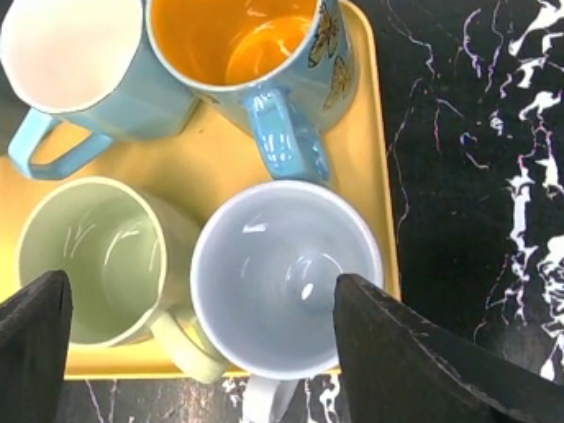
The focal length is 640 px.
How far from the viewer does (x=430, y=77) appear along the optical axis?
0.38 meters

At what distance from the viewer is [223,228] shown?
29.6 cm

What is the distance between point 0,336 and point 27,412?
19mm

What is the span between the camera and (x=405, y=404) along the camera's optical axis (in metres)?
0.10

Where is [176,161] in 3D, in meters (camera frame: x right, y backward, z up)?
(-0.068, -0.406, 0.032)

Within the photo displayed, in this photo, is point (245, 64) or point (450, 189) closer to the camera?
point (450, 189)

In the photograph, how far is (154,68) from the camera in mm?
313

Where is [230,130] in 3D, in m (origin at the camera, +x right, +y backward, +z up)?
(-0.033, -0.400, 0.051)

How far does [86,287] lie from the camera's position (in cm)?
36.1

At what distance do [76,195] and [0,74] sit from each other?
0.08 m

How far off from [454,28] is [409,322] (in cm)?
30.3

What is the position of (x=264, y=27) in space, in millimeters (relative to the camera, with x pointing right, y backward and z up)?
(-11, -388, 111)

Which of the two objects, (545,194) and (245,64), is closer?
(545,194)

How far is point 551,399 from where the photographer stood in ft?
0.27

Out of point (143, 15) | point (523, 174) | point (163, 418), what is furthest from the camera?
point (163, 418)

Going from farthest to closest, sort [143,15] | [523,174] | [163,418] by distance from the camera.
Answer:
[163,418] > [523,174] > [143,15]

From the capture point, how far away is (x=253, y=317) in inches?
12.16

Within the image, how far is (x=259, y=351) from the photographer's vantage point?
0.947ft

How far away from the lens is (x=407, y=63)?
0.38 metres

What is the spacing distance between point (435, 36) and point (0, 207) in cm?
30.6

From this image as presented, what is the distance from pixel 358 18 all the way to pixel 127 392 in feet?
0.88

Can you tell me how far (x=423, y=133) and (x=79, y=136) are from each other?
0.22 meters

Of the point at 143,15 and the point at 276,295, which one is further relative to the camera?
the point at 276,295
